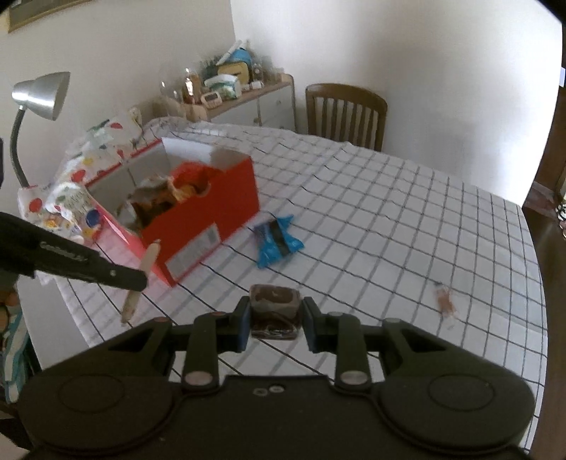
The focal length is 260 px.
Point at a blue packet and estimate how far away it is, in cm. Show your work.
Location: (276, 243)
Edge pixels: (268, 221), (281, 258)
Size in the image = √((281 - 268)² + (258 - 221)²) = 39 px
Actual size ≈ 5.8 cm
Distance = focal length · actual size / size in the image = 260 · 5.8 / 39 = 38.7 cm
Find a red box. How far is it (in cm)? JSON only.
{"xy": [191, 229], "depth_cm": 34.3}
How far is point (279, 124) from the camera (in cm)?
121.9
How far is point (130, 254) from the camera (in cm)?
40.9
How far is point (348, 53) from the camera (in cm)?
94.2
